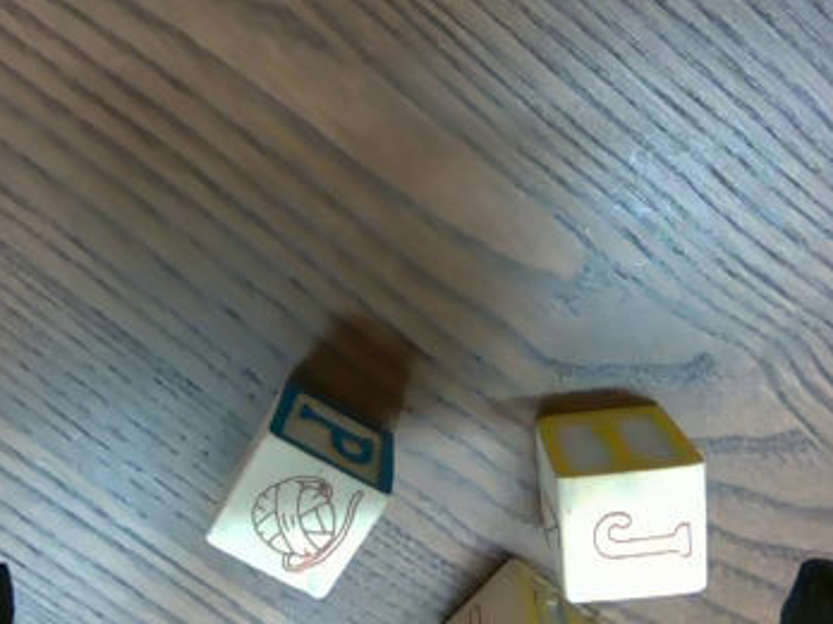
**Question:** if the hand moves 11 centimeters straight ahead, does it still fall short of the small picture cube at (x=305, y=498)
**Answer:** No.

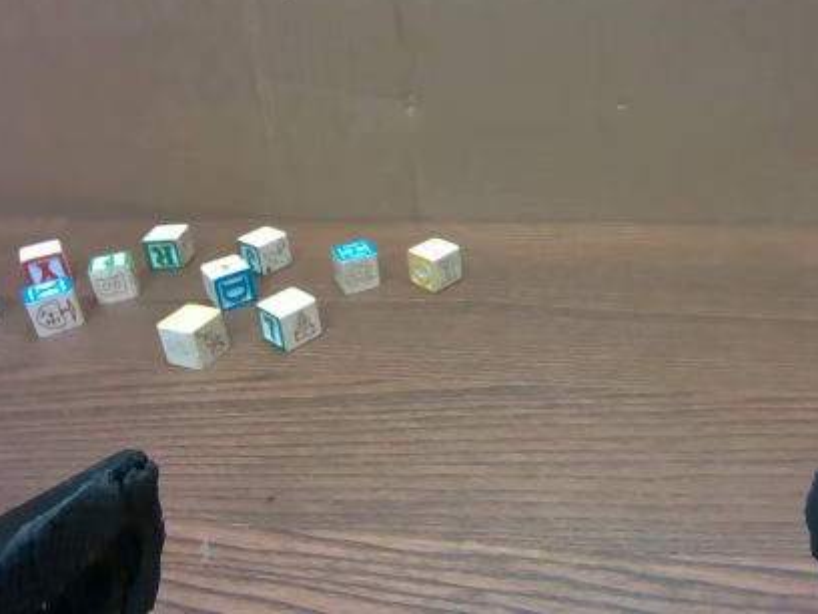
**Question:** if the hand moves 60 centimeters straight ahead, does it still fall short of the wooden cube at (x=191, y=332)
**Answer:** No.

